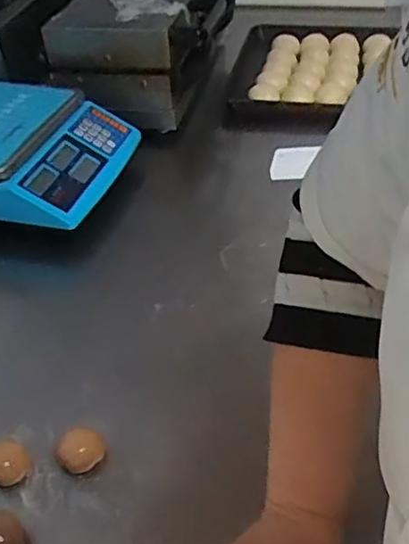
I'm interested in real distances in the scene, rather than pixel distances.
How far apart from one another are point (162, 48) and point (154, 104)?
9.0cm

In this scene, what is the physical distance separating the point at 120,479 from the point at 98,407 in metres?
0.10

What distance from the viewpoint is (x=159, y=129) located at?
108.3cm

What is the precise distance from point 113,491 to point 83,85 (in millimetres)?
738

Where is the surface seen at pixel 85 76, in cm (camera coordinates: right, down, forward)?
(-19.8, -31.8, 104.2)

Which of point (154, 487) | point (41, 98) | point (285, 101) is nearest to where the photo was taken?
point (154, 487)

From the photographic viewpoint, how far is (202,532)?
49.6 cm

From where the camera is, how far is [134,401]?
24.40 inches

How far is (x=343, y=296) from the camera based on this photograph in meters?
0.40

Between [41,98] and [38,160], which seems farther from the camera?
[41,98]

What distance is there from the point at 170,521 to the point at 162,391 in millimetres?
157

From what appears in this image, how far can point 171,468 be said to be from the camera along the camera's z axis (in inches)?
21.64

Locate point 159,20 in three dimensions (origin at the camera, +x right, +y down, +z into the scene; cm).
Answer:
(-7.4, -40.7, 105.3)

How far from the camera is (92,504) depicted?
51.4 cm

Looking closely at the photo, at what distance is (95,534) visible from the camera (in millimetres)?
492

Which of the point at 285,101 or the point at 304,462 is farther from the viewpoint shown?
the point at 285,101

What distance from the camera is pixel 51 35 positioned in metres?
0.99

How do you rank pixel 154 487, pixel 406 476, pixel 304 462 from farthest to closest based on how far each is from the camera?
pixel 154 487
pixel 304 462
pixel 406 476

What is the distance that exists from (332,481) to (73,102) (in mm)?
798

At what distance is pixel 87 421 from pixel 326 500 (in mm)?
304

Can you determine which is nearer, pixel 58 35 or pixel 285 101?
pixel 58 35

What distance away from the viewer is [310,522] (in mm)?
373

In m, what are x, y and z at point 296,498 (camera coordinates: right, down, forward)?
(0.064, 0.157, 0.384)
